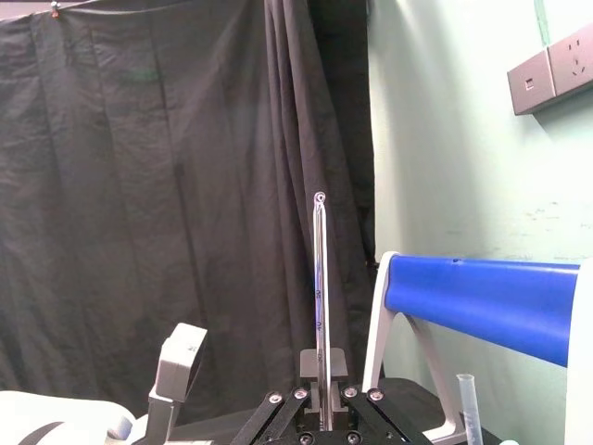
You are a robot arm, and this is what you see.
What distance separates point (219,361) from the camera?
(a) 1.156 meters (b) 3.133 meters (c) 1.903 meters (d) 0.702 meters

a

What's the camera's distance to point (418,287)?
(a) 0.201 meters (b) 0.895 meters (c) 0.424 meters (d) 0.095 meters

c

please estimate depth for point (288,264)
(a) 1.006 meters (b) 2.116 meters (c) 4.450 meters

a

